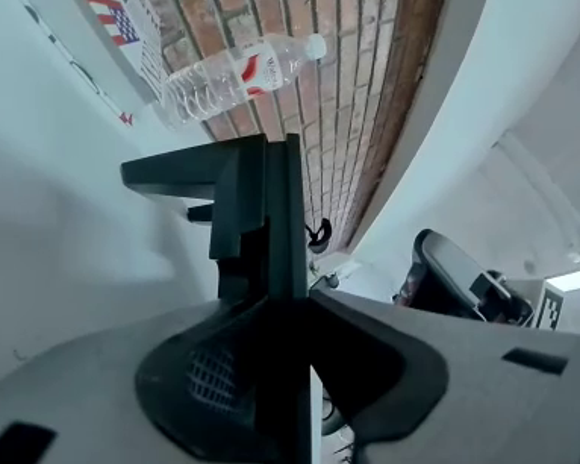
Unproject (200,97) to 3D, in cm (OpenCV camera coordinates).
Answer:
(-10.3, -15.0, 22.0)

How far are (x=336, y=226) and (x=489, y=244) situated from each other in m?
1.645

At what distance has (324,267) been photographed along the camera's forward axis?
3042 mm

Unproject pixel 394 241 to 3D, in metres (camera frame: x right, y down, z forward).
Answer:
(1.307, 0.155, 2.787)

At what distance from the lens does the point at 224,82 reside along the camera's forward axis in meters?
0.214

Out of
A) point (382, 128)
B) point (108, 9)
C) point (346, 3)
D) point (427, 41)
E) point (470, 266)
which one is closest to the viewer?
point (108, 9)

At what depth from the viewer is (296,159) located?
0.119 meters

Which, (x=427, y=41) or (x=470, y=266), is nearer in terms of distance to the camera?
(x=470, y=266)

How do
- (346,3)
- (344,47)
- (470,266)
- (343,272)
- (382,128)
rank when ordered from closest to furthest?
1. (470,266)
2. (346,3)
3. (344,47)
4. (382,128)
5. (343,272)

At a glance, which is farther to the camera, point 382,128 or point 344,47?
point 382,128

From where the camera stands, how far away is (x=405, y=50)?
0.478 m

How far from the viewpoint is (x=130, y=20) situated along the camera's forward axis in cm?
11.3

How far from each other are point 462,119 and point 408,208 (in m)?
1.137

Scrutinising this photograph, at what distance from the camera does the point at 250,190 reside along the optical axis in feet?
0.387

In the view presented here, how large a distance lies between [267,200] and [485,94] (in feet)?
3.403

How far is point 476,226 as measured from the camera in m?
2.035

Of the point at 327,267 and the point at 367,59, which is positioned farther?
the point at 327,267

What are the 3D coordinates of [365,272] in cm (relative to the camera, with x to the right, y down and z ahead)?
(115.9, 64.0, 351.5)

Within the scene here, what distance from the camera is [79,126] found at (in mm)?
88

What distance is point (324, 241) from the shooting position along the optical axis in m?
1.160

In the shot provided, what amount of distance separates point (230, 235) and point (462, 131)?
117.9 centimetres

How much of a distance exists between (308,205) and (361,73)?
73.7 cm

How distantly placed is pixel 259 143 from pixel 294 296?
0.082 metres
